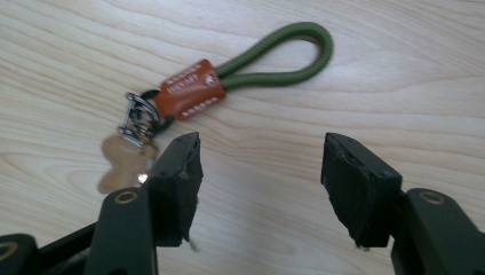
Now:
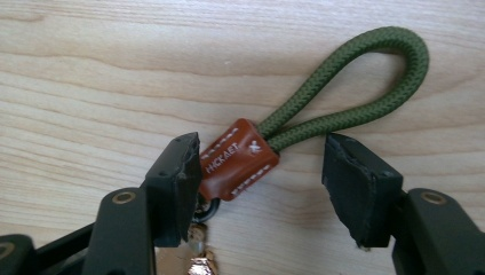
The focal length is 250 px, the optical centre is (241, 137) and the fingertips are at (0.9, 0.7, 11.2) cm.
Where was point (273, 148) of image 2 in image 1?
[223, 85]
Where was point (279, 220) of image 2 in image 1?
[218, 151]
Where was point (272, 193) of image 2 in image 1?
[216, 126]
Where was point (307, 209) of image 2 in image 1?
[240, 143]
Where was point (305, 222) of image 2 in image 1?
[239, 155]
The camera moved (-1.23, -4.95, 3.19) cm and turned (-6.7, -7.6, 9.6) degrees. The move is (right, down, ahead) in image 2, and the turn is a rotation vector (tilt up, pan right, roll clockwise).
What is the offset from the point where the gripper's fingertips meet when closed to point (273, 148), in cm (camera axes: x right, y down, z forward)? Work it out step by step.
In image 1: (223, 85)
Lens distortion: small
Corrected for the turn = (223, 85) rotated by (6.7, 7.6, -9.6) degrees = (245, 55)
Parallax in y = 55 - 148 = -93 px
Pixels from centre = 55 - 137 = -82 px
Depth = (focal length * move down - pixels from centre * move ahead) / parallax = (250 * (-4.95) - (-82) * 3.19) / (-93) = (-1237.5 - (-261.58)) / (-93) = -975.92 / (-93) = 10.5 cm
Right of the camera = (x - centre x) * depth / focal length = (273 - 241) * 10.5 / 250 = 1.3 cm
Down from the camera = (y - centre y) * depth / focal length = (148 - 137) * 10.5 / 250 = 0.5 cm
Offset = (right, down, depth) - fingertips = (1.3, 0.5, 10.5) - (0.9, 0.7, 11.2) = (0.4, -0.2, -0.7) cm
Would the fingertips close on that exact spot? yes
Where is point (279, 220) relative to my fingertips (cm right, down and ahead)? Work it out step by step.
In image 1: (218, 151)
Lens distortion: small
Corrected for the turn = (218, 151) rotated by (6.7, 7.6, -9.6) degrees = (251, 123)
Parallax in y = 123 - 220 = -97 px
Pixels from centre = 123 - 137 = -14 px
Depth = (focal length * move down - pixels from centre * move ahead) / parallax = (250 * (-4.95) - (-14) * 3.19) / (-97) = (-1237.5 - (-44.66)) / (-97) = -1192.84 / (-97) = 12.3 cm
Right of the camera = (x - centre x) * depth / focal length = (279 - 241) * 12.3 / 250 = 1.9 cm
Down from the camera = (y - centre y) * depth / focal length = (220 - 137) * 12.3 / 250 = 4.1 cm
Offset = (right, down, depth) - fingertips = (1.9, 4.1, 12.3) - (0.9, 0.7, 11.2) = (1.0, 3.4, 1.1) cm
Would the fingertips close on that exact spot? no
